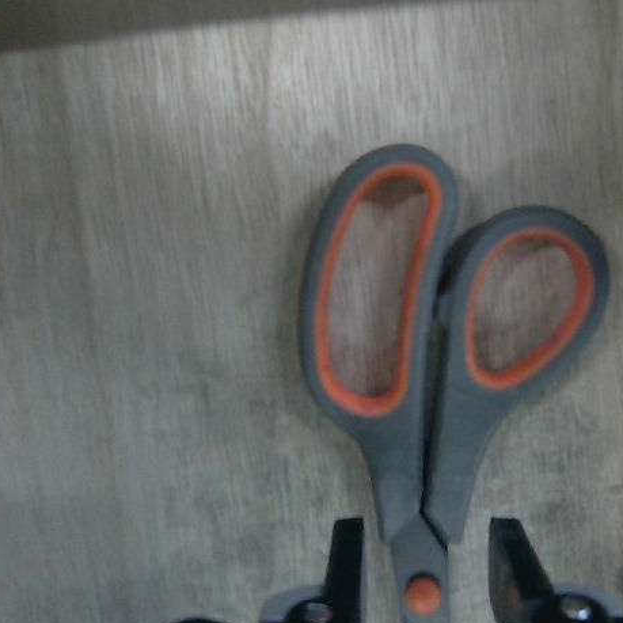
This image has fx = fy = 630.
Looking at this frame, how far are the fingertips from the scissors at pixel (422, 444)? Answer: About 28 mm.
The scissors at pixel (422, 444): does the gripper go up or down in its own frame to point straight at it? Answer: Up.
